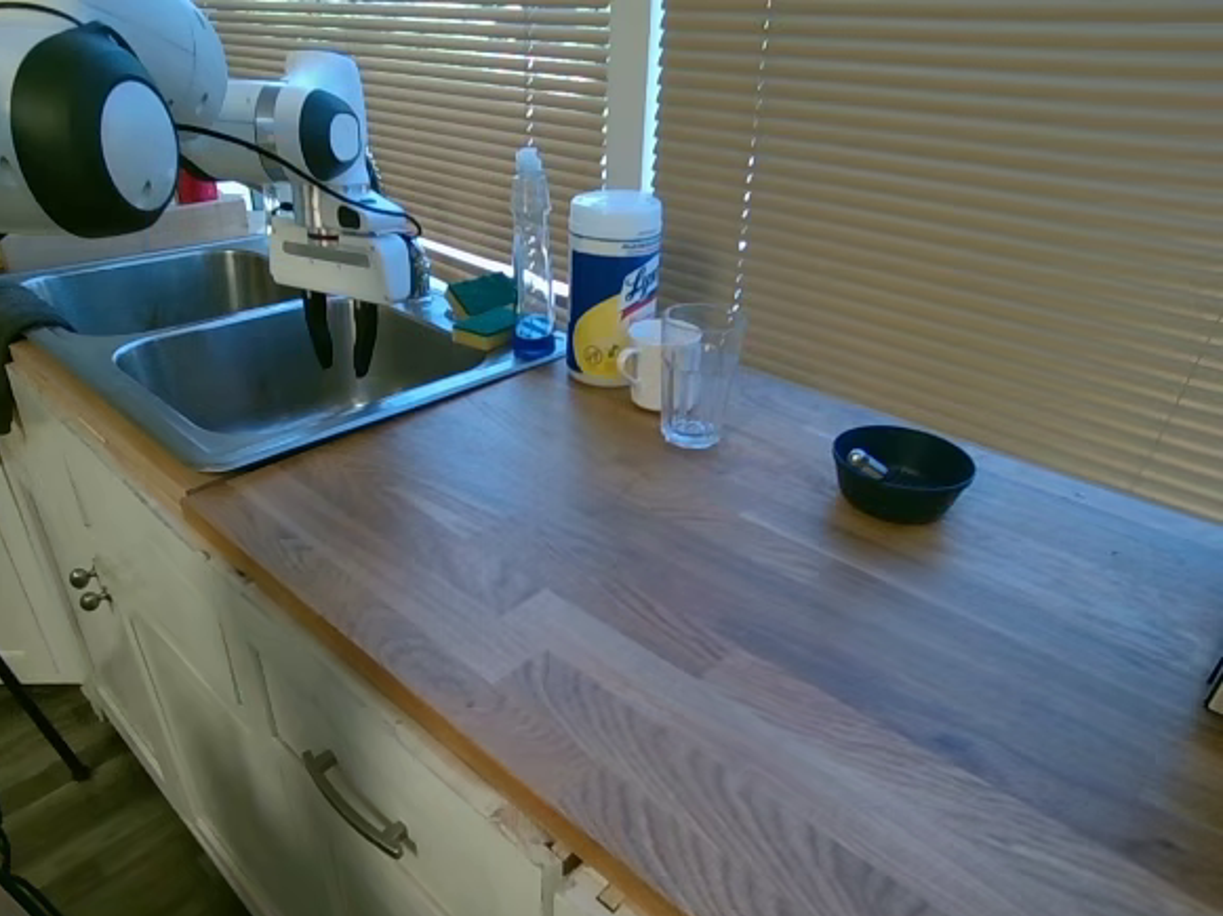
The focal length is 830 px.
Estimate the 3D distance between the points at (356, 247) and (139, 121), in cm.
48.0
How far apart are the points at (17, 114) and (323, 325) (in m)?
0.594
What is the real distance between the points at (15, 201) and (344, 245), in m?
0.503
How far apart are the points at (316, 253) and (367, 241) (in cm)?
10.0
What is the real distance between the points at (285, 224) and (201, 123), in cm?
36.5
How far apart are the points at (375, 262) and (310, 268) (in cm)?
11.5
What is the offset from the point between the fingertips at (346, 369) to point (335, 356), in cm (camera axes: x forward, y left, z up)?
1.3, 1.7, 1.8
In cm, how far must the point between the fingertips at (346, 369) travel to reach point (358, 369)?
3.6
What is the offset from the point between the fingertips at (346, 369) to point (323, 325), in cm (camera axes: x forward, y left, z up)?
-1.7, 2.4, 5.1
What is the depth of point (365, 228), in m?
0.889
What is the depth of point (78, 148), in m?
0.427
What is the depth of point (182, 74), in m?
0.567
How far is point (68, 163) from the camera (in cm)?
43.0
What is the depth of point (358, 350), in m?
0.990
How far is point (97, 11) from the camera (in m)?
0.492
